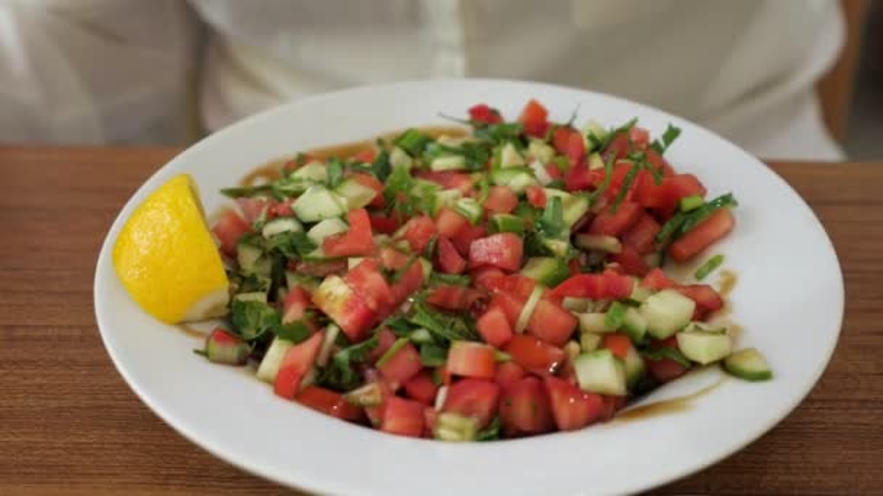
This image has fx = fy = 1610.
### Quick sanity check: the lemon wedge more than 20 cm out from the camera? True or false?
True.

### What's the spatial distance between point (218,300) and the diced cucumber @ (667,312), in cm? Roughly is fine. Tell me briefly.
~15 cm

### Checking: how far is the chopped salad from my camera right now, in cm? Roughly is fine. Tell me briefly.
Somewhere near 55 cm.

### In the actual world, the red tomato piece @ (596,286) is how far from the lemon wedge @ (172,255), in cm? Roughly is fine. Tell me briefly.
Best guess: 14 cm.

### What is the depth value of point (449,180), in cm? Roughly is fine. Tell me briefly.
Depth: 61 cm.

